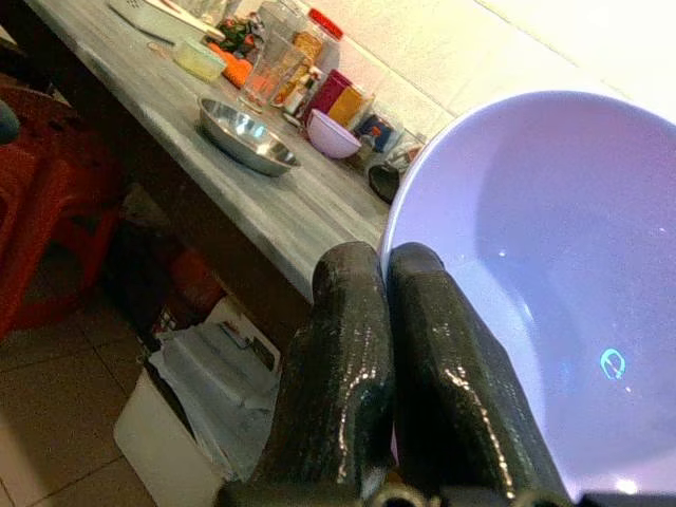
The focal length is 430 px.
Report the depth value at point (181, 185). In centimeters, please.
The depth is 47.2 centimeters.
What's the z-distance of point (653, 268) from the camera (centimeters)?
I'd estimate 14.1 centimeters.
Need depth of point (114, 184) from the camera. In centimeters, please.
88.6 centimeters or so.
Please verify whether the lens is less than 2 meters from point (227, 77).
yep
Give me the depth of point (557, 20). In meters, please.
Roughly 0.938 meters from the viewpoint.
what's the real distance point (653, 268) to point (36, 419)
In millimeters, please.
1081 millimeters or so.
